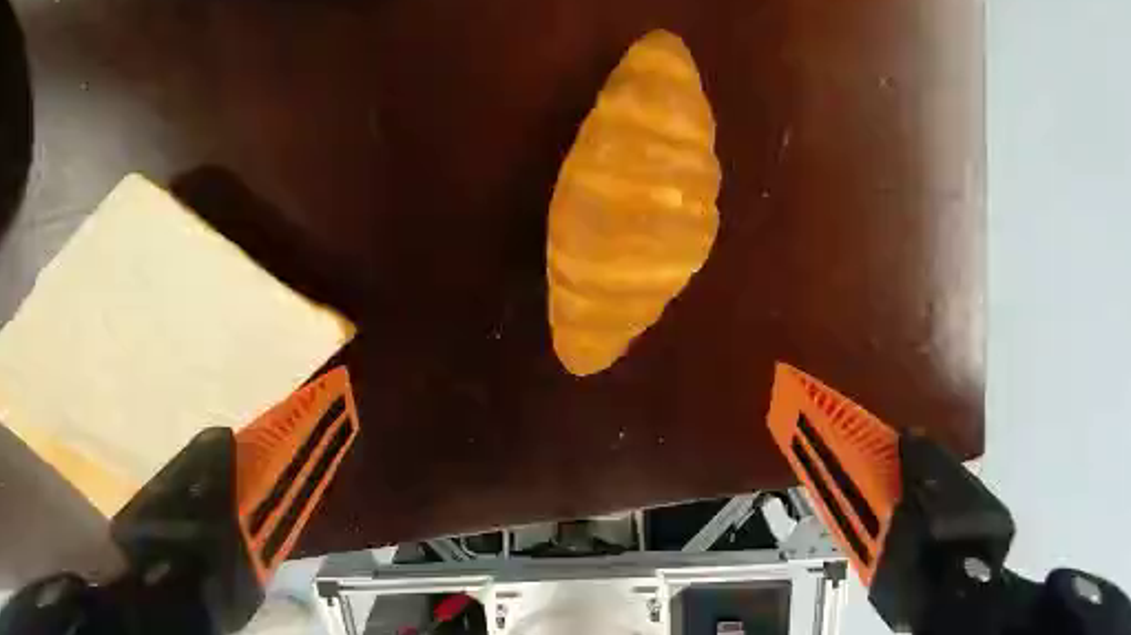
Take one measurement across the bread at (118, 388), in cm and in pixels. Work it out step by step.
True size ≈ 12.9 cm
Opposite edges: (50, 466), (239, 252)
Apparent size = √((239 - 50)² + (466 - 252)²) = 286 px
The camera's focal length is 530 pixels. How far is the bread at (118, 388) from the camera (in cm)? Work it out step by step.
Depth = focal length · true size / apparent size = 530 · 12.9 / 286 = 23.9 cm
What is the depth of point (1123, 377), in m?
0.972
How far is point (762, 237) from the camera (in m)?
0.239
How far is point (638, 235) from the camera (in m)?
0.196
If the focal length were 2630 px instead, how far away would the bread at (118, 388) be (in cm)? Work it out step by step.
Depth = focal length · true size / apparent size = 2630 · 12.9 / 286 = 118.6 cm
